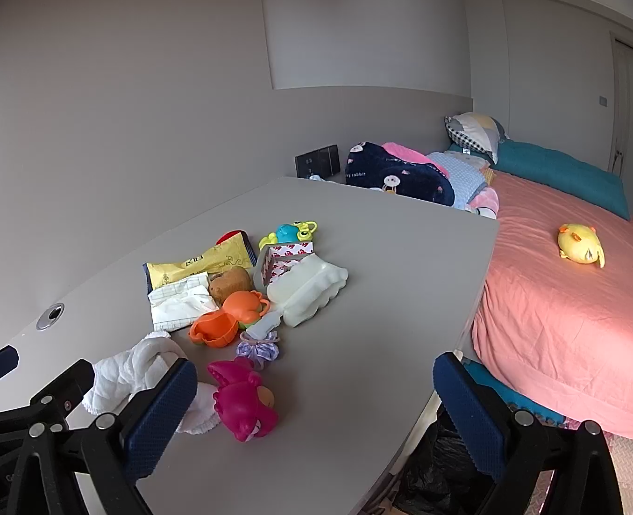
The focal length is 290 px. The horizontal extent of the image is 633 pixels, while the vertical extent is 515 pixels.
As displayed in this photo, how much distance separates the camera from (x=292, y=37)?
0.554 m

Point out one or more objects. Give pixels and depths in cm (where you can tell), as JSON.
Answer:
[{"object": "black trash bag", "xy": [434, 477], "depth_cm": 48.8}, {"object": "pink bed", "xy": [570, 312]}]

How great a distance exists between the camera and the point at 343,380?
205mm

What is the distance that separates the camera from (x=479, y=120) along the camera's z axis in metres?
1.578

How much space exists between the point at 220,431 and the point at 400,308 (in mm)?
195

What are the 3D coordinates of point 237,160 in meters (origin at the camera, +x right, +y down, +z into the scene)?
(-0.166, -0.206, 0.566)

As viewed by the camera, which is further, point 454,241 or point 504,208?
point 504,208

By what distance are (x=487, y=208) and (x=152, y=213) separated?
1050 mm

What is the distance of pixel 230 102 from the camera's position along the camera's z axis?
50.5 cm

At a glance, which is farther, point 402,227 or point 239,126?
point 239,126

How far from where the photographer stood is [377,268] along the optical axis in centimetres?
32.5

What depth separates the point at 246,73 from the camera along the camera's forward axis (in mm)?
505

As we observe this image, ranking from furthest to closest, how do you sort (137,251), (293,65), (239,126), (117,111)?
(293,65) > (239,126) > (137,251) > (117,111)

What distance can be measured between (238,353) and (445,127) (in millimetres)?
1927

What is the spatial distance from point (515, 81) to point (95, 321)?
3.206 m

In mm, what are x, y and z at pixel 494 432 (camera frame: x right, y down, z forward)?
(49, 46, 55)

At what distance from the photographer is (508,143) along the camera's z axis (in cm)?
153.4

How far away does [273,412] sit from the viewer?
0.163m
